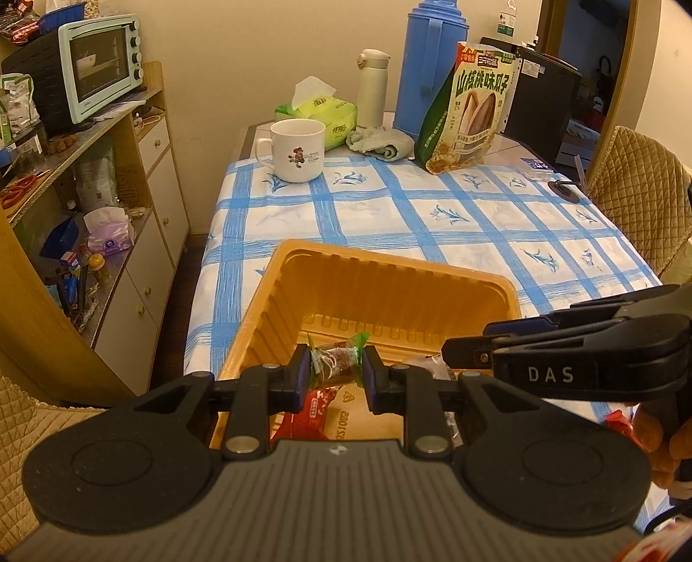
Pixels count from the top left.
> How far away from the viewer does the green tissue pack at column 323, row 112 sit (m)?
0.53 meters
> Camera distance of the orange plastic tray at column 389, row 265 (m)?
0.27 meters
> How far does the white mug at column 298, row 150 sit from the white bottle at column 373, row 89 (m)?
0.33 meters
> Which one is closer to the lens, the sunflower seed bag at column 467, row 107 or the spot at column 398, row 8, in this image?
The sunflower seed bag at column 467, row 107
> Is the red snack packet at column 318, row 412 or the toaster oven at column 102, row 64 the nearer one?
The red snack packet
